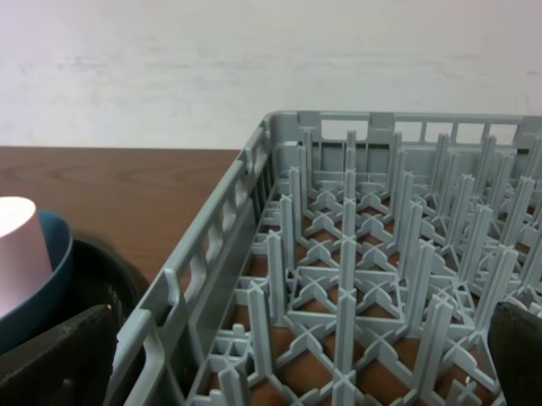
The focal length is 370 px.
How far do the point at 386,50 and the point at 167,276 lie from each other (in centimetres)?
45.2

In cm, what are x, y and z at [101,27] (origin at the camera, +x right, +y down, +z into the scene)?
(-25.3, -26.3, 56.7)

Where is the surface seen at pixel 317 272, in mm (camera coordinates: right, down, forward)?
(44, 64, 337)

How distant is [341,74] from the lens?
0.54 m

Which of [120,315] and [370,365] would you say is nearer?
[370,365]

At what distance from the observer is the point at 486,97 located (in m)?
0.52

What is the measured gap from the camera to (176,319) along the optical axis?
22.6 cm

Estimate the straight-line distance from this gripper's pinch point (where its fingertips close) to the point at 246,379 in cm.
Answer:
18.9

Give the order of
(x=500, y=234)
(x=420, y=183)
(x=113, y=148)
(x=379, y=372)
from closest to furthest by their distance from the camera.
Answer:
(x=379, y=372), (x=500, y=234), (x=420, y=183), (x=113, y=148)

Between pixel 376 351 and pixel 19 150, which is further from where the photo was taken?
pixel 19 150

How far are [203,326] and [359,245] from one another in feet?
0.60

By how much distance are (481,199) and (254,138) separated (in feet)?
0.94

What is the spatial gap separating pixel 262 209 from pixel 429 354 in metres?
0.24

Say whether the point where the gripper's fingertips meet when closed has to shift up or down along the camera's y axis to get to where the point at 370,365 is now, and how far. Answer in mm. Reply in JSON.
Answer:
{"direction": "down", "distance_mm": 85}

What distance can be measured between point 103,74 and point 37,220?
1.217 feet

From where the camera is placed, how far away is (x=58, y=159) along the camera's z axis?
640mm

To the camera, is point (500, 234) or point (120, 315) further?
point (500, 234)

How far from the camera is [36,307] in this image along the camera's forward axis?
11.03 inches

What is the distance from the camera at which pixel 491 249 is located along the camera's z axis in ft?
1.14

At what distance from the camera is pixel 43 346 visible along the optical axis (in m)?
0.07

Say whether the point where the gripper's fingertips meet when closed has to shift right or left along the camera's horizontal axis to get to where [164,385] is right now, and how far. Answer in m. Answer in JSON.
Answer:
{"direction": "left", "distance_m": 0.069}

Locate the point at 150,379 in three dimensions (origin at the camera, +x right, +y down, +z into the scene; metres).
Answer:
(-0.063, 0.094, 0.200)

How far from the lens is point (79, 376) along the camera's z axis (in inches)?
3.15

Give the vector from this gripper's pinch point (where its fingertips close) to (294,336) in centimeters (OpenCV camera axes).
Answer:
(1.1, 7.3, 20.0)

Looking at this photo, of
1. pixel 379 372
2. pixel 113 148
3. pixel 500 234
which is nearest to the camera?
pixel 379 372

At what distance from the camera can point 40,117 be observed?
666 millimetres

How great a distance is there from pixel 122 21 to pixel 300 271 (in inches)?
18.35
